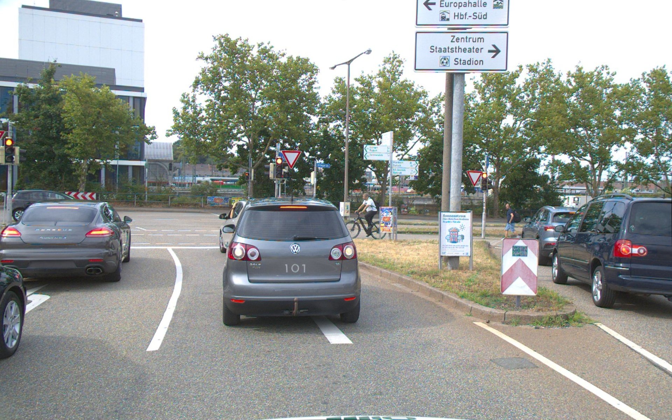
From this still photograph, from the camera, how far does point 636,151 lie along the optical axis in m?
57.9

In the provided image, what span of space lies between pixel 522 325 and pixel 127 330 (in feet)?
16.2

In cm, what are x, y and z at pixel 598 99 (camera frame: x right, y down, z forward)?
(2516, -994, 5526)

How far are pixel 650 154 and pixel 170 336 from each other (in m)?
61.1

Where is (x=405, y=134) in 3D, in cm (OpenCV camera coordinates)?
(536, -578, 4744)

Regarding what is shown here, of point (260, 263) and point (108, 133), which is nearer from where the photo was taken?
point (260, 263)

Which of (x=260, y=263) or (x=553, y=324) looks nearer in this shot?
(x=260, y=263)

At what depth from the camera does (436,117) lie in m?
50.9

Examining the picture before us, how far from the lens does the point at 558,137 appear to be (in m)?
50.2

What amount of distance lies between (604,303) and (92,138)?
39167mm

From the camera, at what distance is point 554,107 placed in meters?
50.2

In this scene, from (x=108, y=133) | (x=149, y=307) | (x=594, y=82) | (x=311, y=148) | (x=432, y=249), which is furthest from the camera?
(x=594, y=82)

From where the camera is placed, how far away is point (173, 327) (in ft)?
22.2

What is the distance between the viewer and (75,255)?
9.25 m

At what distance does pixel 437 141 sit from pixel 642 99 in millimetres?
21838

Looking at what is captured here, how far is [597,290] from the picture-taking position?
30.2 feet

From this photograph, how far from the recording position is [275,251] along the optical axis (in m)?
6.60

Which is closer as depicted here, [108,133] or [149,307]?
[149,307]

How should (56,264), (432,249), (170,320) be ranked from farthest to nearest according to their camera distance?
(432,249) > (56,264) > (170,320)

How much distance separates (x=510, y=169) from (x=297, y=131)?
73.9ft

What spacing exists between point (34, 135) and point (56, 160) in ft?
9.05

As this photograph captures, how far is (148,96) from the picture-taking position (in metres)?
61.1

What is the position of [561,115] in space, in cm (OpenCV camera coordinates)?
(2124, -835, 5450)
